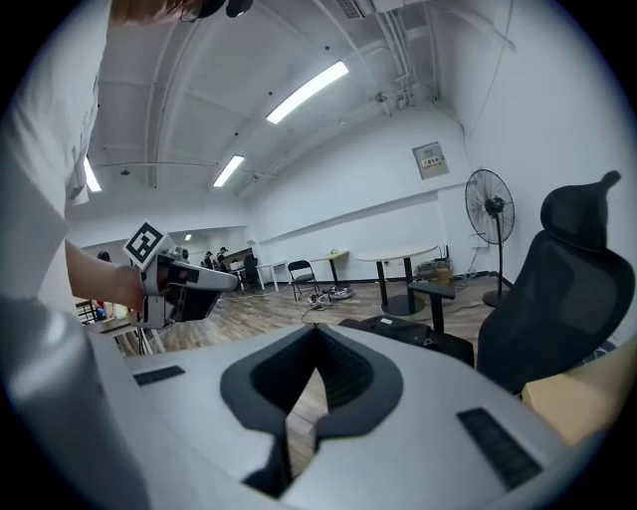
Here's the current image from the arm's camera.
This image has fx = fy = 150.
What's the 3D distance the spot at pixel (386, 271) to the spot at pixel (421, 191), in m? 1.57
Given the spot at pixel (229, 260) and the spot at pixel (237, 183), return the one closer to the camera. spot at pixel (237, 183)
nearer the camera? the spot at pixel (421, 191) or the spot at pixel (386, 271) spot at pixel (421, 191)
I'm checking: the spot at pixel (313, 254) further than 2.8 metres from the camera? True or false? True.
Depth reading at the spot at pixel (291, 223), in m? 3.78
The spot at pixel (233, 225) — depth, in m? 4.27
